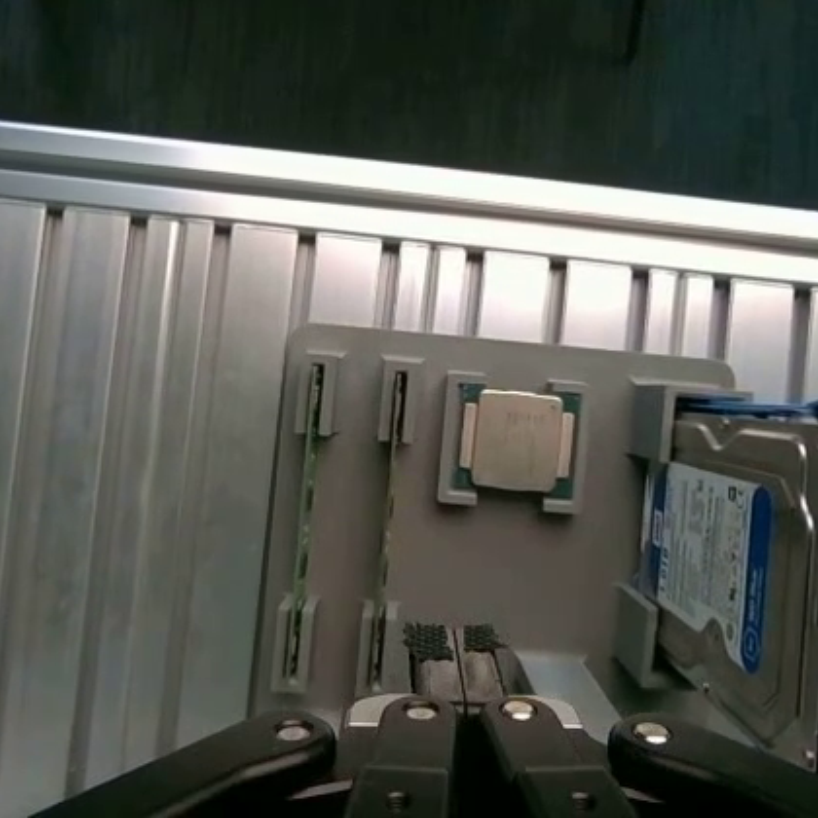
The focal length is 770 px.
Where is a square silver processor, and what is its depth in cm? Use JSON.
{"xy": [519, 429], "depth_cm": 33.9}
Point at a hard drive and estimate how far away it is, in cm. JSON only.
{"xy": [739, 507], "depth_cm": 25.7}
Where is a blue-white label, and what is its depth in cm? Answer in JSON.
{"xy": [709, 544], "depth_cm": 27.6}
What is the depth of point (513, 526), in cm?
35.1
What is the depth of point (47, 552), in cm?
35.2
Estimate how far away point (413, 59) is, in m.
1.23
